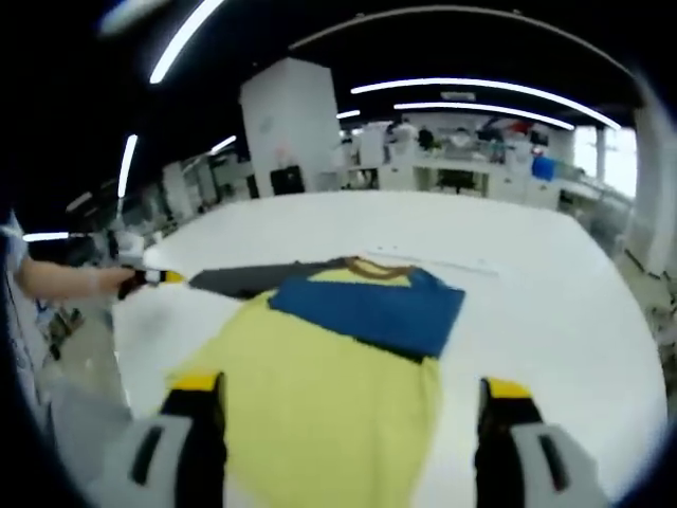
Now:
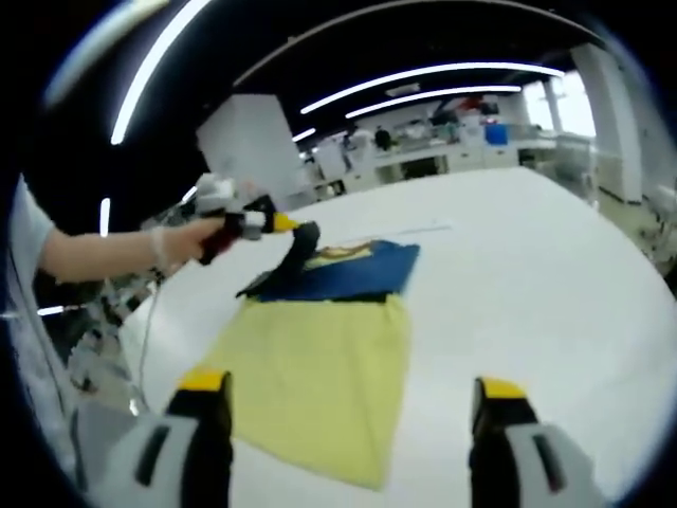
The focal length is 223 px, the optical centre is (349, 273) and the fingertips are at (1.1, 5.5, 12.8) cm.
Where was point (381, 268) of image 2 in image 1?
[419, 315]
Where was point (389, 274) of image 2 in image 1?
[429, 329]
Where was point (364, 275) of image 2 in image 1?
[399, 319]
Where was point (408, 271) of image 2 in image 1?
[450, 328]
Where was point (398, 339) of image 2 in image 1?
[427, 417]
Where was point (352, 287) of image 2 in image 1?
[384, 330]
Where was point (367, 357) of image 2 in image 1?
[389, 426]
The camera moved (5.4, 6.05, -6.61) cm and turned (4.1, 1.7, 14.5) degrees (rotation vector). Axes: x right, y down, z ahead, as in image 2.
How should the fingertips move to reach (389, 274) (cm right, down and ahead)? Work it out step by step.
Match in image 1: (429, 329)
Lens distortion: too large to triangulate
Depth ≈ 35.4 cm
Right of the camera ≈ 6.5 cm
Down from the camera ≈ 0.2 cm
From the fingertips = (right, down, depth) - fingertips = (6.5, 0.2, 35.4) - (1.1, 5.5, 12.8) = (5.4, -5.3, 22.6) cm
Between the fingers? no
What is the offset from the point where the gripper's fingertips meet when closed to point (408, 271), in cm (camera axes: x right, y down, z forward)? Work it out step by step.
Match in image 1: (450, 328)
Lens distortion: too large to triangulate
Depth ≈ 34.8 cm
Right of the camera ≈ 9.6 cm
Down from the camera ≈ -0.3 cm
From the fingertips = (right, down, depth) - fingertips = (9.6, -0.3, 34.8) - (1.1, 5.5, 12.8) = (8.5, -5.8, 22.0) cm
Between the fingers? no
